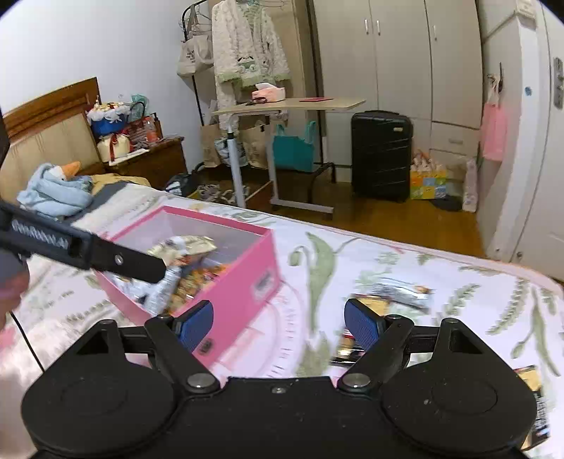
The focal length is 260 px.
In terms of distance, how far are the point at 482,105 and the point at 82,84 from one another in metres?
2.398

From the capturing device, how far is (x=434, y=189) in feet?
4.821

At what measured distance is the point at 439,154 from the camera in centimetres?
140.6

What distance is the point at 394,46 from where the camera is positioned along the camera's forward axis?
3.694 ft

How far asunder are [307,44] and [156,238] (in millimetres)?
1640

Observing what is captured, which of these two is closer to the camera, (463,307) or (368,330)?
(368,330)

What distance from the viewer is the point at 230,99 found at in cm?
136.0

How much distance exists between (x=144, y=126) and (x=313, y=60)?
1.143m

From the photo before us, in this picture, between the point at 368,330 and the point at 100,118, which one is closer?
the point at 368,330

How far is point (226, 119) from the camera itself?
4.640 ft

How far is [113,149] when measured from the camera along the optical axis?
45.93 inches

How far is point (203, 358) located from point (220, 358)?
0.095 ft

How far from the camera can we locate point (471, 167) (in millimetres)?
1249

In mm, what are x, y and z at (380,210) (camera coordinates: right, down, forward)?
(602, -199, 1468)

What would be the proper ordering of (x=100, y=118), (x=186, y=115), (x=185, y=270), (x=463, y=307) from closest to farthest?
(x=463, y=307), (x=185, y=270), (x=100, y=118), (x=186, y=115)

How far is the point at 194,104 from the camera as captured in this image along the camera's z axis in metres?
1.776

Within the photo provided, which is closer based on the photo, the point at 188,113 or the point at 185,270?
the point at 185,270

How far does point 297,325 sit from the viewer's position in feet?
1.190

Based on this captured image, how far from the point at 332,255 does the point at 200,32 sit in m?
1.877

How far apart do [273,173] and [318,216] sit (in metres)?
0.356

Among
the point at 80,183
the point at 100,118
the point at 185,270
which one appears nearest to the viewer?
the point at 185,270

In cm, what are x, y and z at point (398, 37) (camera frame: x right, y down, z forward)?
(71.8, -123.9, 107.8)

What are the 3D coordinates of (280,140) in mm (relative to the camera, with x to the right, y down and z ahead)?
(8, -624, 1500)
